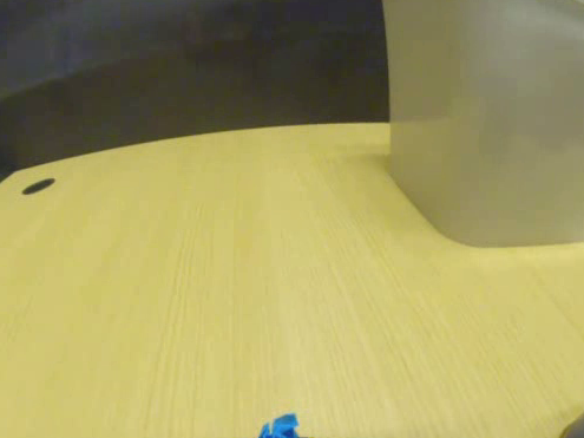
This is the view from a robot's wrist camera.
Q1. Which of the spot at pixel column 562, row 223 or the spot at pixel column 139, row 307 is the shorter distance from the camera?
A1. The spot at pixel column 139, row 307

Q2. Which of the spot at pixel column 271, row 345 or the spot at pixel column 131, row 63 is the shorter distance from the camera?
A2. The spot at pixel column 271, row 345

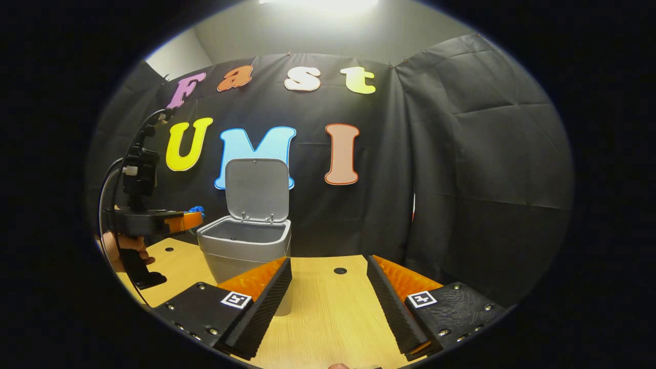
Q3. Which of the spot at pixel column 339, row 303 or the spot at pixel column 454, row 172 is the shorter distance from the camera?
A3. The spot at pixel column 339, row 303

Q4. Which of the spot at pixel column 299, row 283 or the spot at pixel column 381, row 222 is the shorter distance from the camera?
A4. The spot at pixel column 299, row 283

